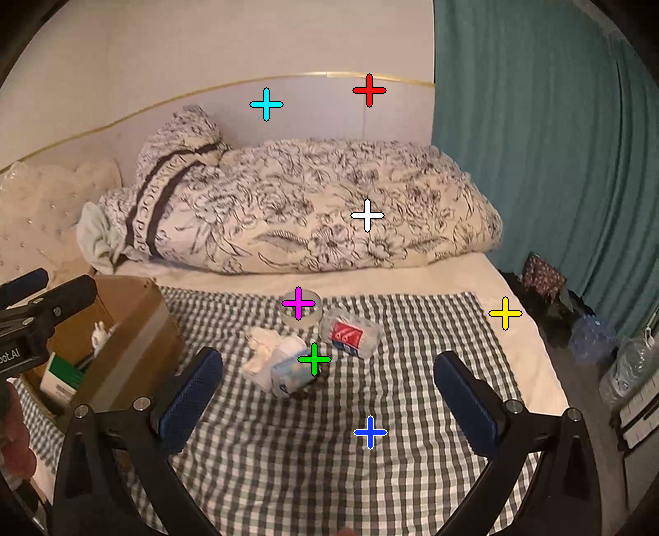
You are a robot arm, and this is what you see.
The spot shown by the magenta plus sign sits 52.0 centimeters from the camera.
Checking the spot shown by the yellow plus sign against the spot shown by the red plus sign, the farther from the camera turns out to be the spot shown by the red plus sign.
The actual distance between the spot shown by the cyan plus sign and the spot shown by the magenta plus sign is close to 105.8 centimeters.
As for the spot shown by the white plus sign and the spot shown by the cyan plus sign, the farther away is the spot shown by the cyan plus sign.
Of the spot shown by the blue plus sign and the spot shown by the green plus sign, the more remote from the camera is the spot shown by the green plus sign.
